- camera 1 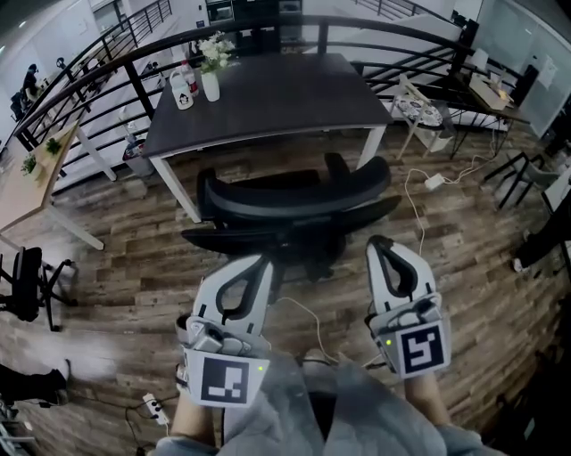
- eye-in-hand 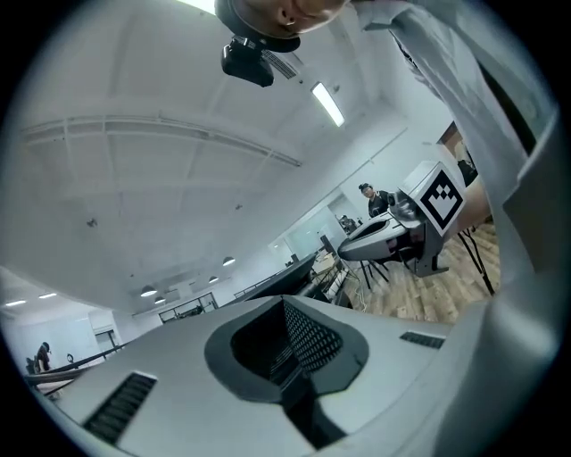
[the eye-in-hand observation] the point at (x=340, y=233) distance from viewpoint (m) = 4.98
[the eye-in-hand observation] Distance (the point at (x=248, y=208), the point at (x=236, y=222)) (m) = 0.78
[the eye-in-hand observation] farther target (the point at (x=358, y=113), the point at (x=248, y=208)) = point at (x=248, y=208)
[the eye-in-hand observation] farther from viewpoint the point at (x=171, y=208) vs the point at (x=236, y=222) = point at (x=236, y=222)
